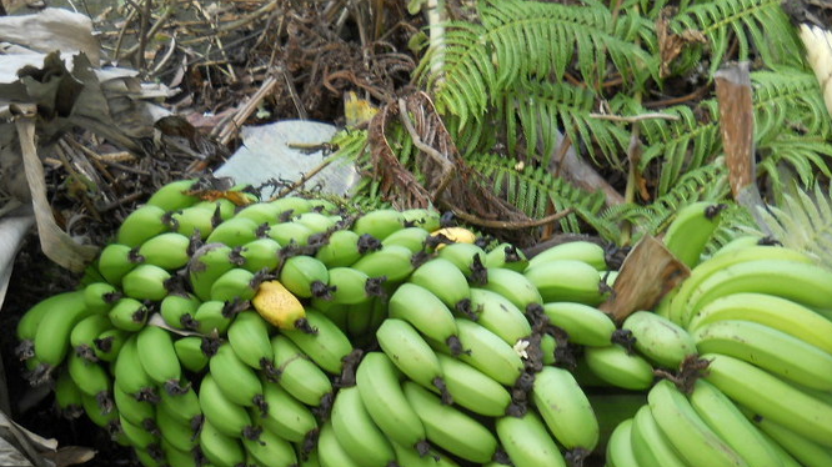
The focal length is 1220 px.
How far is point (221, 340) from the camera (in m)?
1.112
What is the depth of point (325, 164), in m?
1.520
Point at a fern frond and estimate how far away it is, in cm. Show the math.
Location: (532, 50)
Edges: (417, 70), (652, 30)
Apparent size = √((652 - 417)² + (70 - 30)²) = 238 px
Physical size ≈ 30.5 cm
Distance = focal length × physical size / apparent size = 1220 × 30.5 / 238 = 156.3 cm
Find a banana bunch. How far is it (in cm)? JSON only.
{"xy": [467, 381], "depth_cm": 105.5}
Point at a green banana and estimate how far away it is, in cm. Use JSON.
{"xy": [771, 282], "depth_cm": 109.6}
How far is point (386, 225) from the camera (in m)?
1.183
